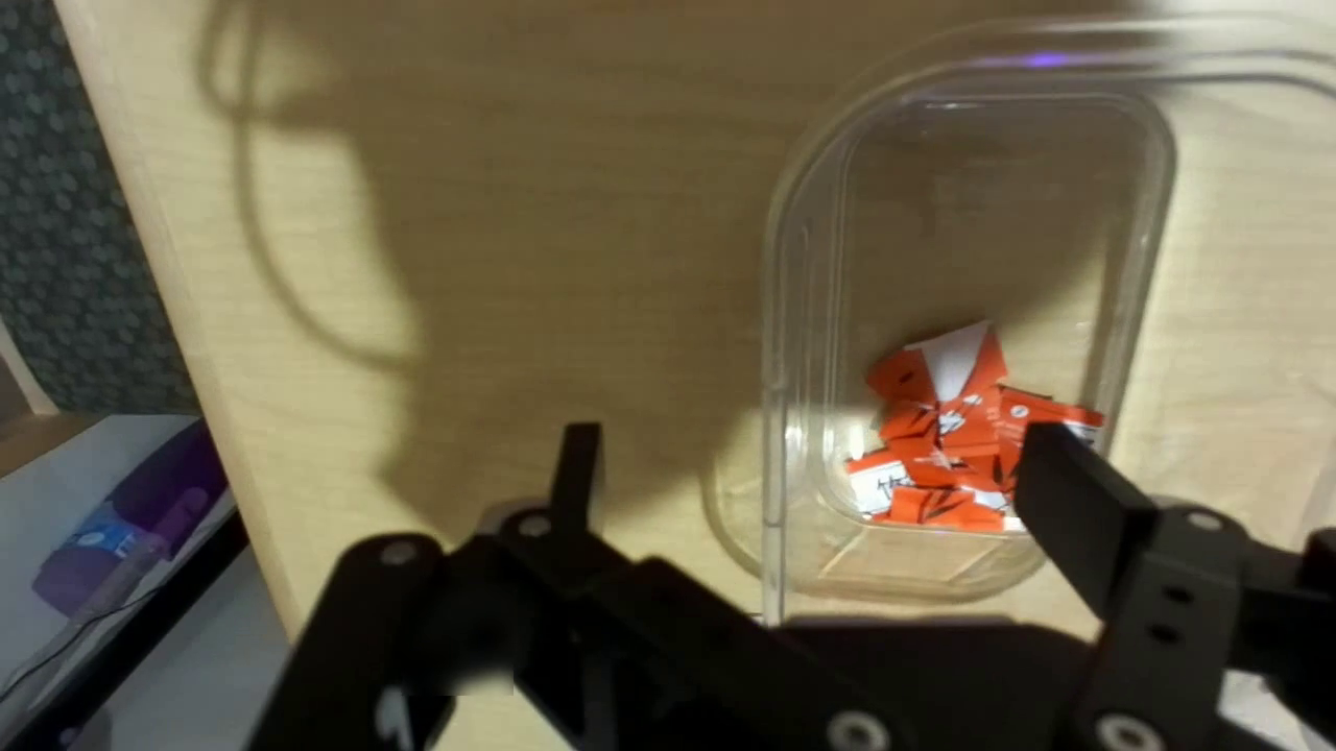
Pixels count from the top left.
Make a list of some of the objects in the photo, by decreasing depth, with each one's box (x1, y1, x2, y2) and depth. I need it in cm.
1. purple bottle: [32, 420, 226, 616], 98.3 cm
2. clear plastic container: [709, 17, 1336, 622], 22.8 cm

